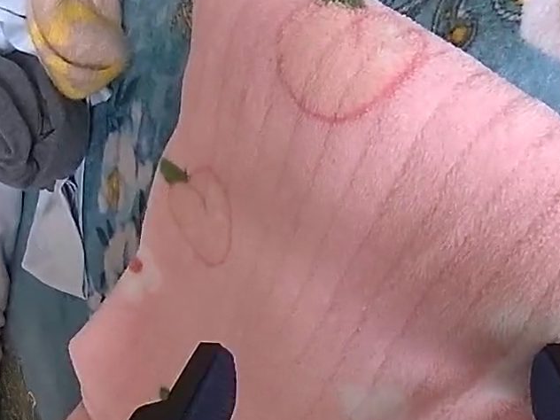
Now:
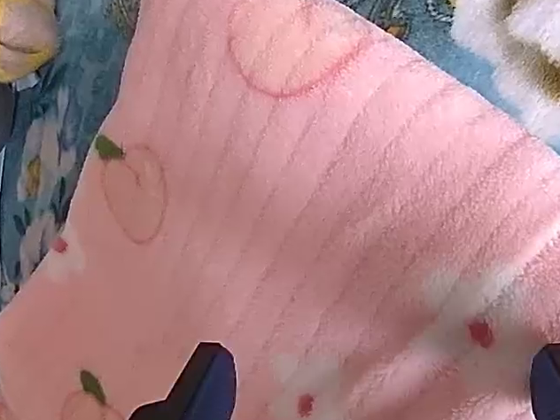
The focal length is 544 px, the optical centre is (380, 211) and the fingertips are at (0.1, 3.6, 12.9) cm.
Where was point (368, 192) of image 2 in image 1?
[430, 222]
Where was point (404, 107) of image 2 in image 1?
[464, 129]
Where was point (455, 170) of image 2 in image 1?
[520, 199]
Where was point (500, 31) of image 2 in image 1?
out of view
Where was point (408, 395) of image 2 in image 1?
out of view
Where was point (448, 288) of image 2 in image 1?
[517, 329]
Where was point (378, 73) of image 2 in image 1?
[435, 91]
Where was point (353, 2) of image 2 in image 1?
[416, 3]
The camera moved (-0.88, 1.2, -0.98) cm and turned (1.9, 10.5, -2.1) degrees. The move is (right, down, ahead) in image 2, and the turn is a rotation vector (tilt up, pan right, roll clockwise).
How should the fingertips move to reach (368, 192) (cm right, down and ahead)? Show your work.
Match in image 1: (430, 222)
Lens distortion: small
With the camera's turn undone = (430, 222) rotated by (-1.9, -10.5, 2.1) degrees = (329, 240)
Disparity in y = 240 - 192 = 48 px
Pixels from centre = 240 - 211 = 29 px
Depth = (focal length · move down - pixels from centre · move ahead) / disparity = (544 · 1.2 - 29 · (-0.98)) / 48 = (652.8 - (-28.42)) / 48 = 681.22 / 48 = 14.2 cm
Right of the camera = (x - centre x) · depth / focal length = (368 - 380) · 14.2 / 544 = -0.3 cm
Down from the camera = (y - centre y) · depth / focal length = (192 - 211) · 14.2 / 544 = -0.5 cm
From the fingertips = (right, down, depth) - fingertips = (-0.3, -0.5, 14.2) - (0.1, 3.6, 12.9) = (-0.4, -4.1, 1.3) cm
Would the fingertips close on that exact spot? no
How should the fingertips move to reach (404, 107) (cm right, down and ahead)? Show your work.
Match in image 1: (464, 129)
Lens distortion: small
With the camera's turn undone = (464, 129) rotated by (-1.9, -10.5, 2.1) degrees = (366, 150)
Disparity in y = 150 - 107 = 43 px
Pixels from centre = 150 - 211 = -61 px
Depth = (focal length · move down - pixels from centre · move ahead) / disparity = (544 · 1.2 - (-61) · (-0.98)) / 43 = (652.8 - 59.78) / 43 = 593.02 / 43 = 13.8 cm
Right of the camera = (x - centre x) · depth / focal length = (404 - 380) · 13.8 / 544 = 0.6 cm
Down from the camera = (y - centre y) · depth / focal length = (107 - 211) · 13.8 / 544 = -2.6 cm
From the fingertips = (right, down, depth) - fingertips = (0.6, -2.6, 13.8) - (0.1, 3.6, 12.9) = (0.5, -6.2, 0.9) cm
Would the fingertips close on that exact spot? no
